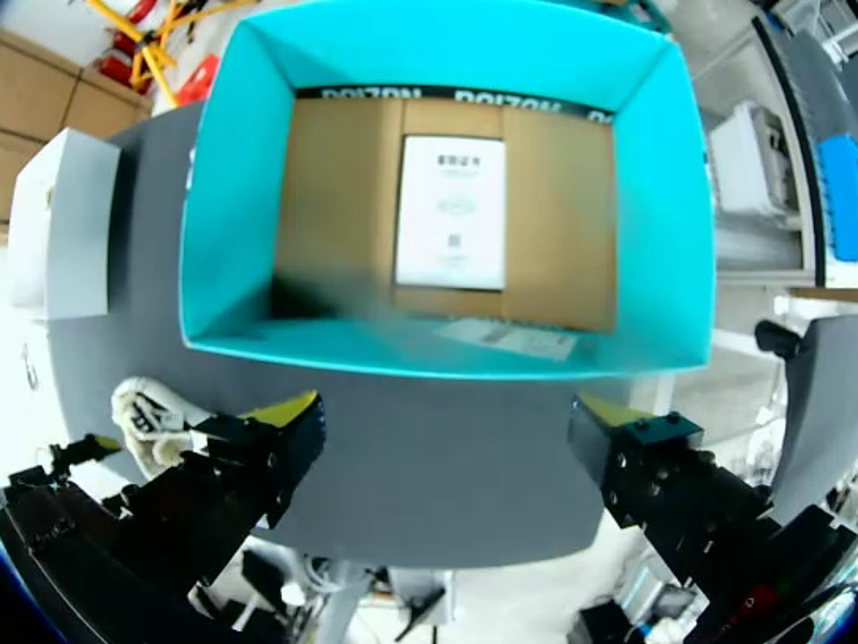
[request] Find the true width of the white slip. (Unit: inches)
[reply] 4.4
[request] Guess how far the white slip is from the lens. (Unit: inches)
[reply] 13.7
